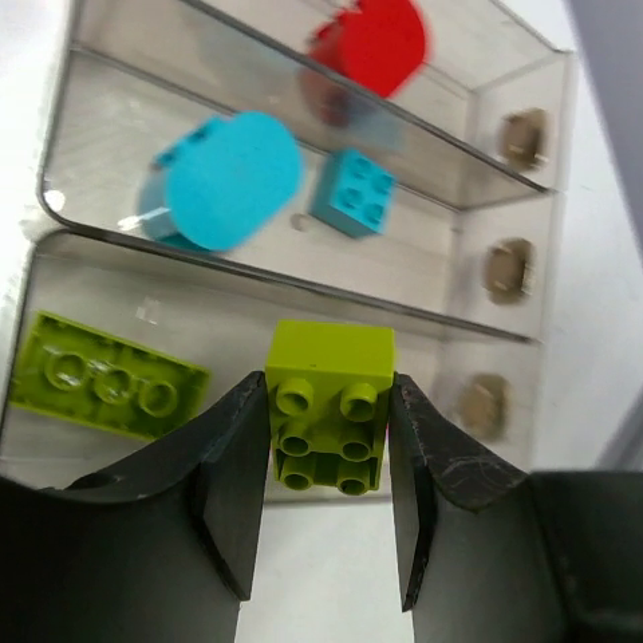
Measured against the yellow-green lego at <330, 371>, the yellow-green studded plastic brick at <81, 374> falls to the left in the image.
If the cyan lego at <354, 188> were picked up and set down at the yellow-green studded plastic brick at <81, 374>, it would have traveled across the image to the left.
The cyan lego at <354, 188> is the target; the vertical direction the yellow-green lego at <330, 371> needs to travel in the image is up.
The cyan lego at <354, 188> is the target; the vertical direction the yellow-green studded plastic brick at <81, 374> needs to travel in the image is up.
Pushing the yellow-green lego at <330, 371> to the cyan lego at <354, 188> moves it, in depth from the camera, farther
